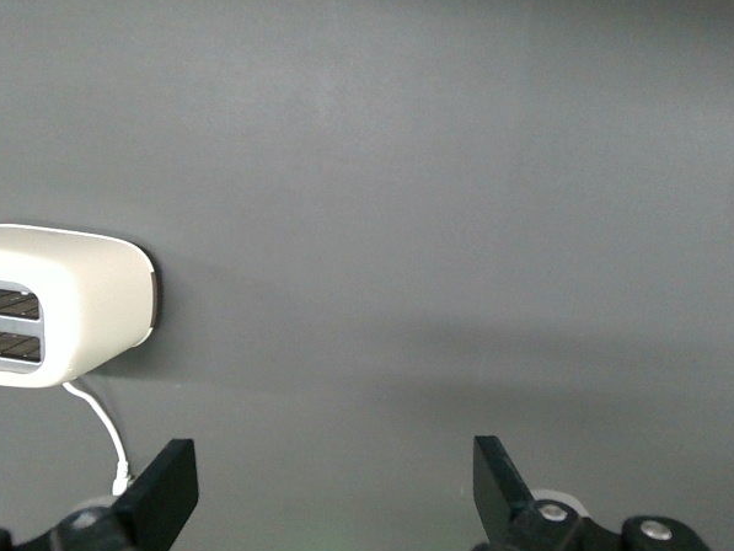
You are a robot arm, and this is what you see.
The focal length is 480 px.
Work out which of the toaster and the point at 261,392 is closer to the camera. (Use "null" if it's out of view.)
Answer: The toaster is the nearer one.
